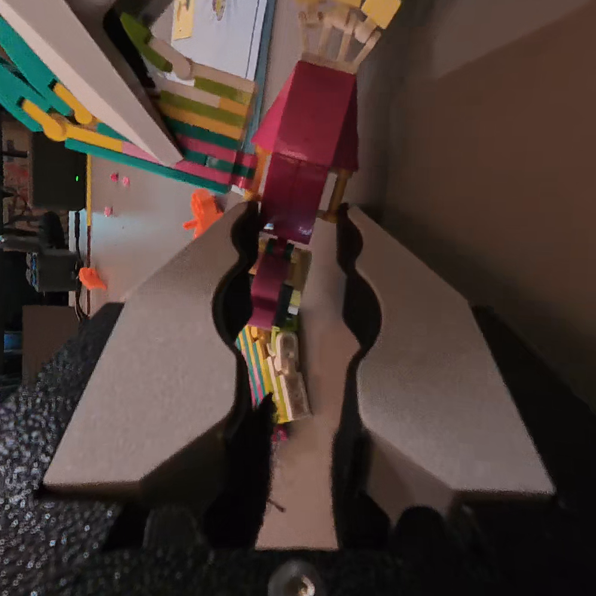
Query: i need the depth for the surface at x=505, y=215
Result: 10.7 cm
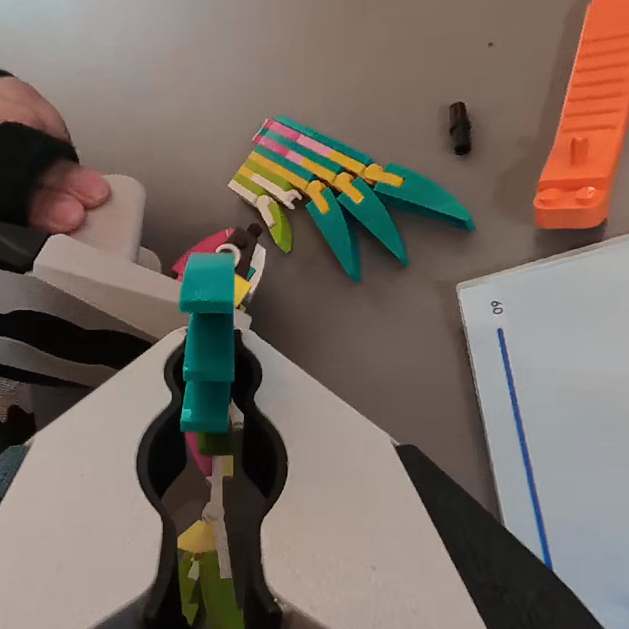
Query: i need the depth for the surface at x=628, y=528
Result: 14.1 cm
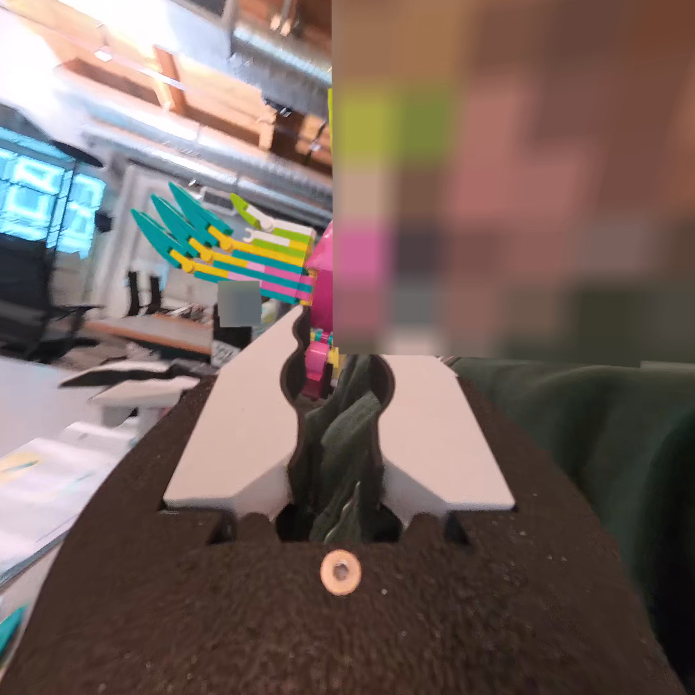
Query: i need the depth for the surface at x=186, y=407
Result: 8.3 cm
